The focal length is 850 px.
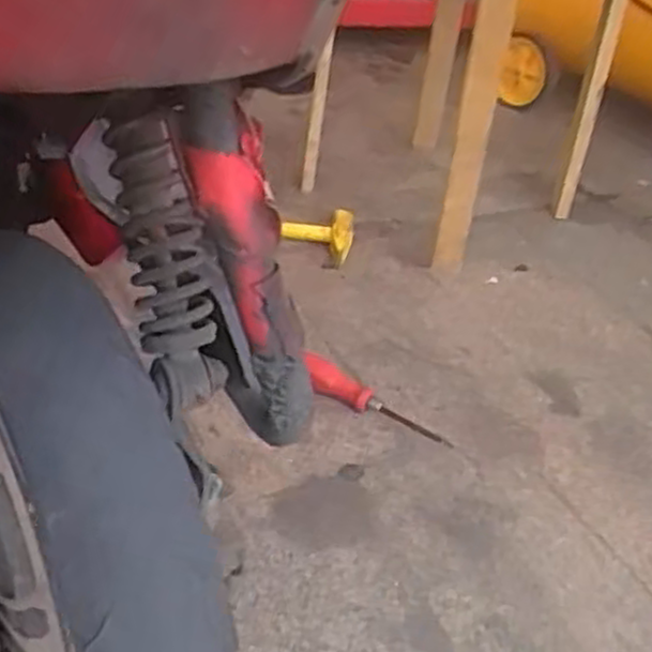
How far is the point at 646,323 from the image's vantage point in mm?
1152

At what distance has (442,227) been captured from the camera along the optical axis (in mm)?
1187

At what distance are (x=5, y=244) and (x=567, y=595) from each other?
1.910ft

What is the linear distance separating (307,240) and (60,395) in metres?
0.882

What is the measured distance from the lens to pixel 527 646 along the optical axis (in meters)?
0.728

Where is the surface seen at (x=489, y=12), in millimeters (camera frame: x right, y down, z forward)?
(198, -380, 1035)

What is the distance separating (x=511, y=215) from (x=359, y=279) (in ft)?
1.104

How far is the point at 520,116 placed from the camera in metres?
1.726

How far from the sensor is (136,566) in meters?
0.322

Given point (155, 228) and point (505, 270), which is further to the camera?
point (505, 270)

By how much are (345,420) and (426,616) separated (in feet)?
0.778

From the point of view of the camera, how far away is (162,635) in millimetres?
327

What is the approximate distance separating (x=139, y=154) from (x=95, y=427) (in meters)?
0.159

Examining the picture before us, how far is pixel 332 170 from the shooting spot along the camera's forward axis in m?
1.422

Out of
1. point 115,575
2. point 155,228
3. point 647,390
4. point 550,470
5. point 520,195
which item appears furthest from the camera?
point 520,195

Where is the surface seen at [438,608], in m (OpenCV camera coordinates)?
(0.095, 0.239, 0.742)

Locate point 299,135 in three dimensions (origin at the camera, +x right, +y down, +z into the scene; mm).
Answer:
(-47, -336, 1494)

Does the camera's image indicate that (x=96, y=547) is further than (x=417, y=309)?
No

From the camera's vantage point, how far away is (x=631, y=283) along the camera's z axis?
1.236 m

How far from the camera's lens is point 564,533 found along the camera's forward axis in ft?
2.740

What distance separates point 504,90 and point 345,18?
455 mm

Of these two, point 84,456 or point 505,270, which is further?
point 505,270

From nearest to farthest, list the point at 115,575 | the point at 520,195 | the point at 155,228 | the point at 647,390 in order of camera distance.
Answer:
the point at 115,575, the point at 155,228, the point at 647,390, the point at 520,195
